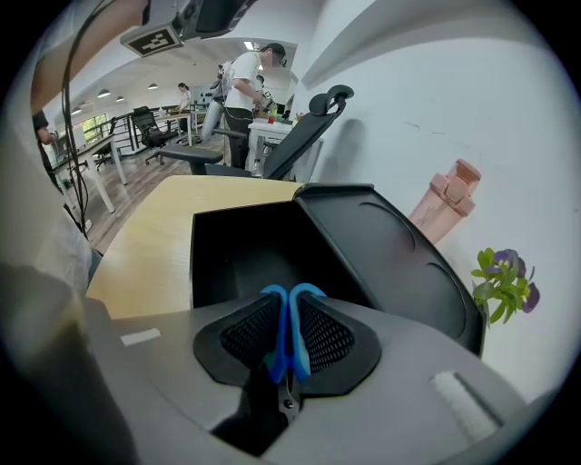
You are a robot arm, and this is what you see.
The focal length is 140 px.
Between pixel (311, 156) and pixel (218, 140), the one that lies farther from the camera is pixel (218, 140).
Between pixel (270, 134) and pixel (323, 112), the one that lies farther from the camera is pixel (270, 134).
Between pixel (309, 163) and pixel (340, 206), the one that lies farther from the camera is pixel (309, 163).
The estimated depth of pixel (377, 185) from the camera is 465 mm.
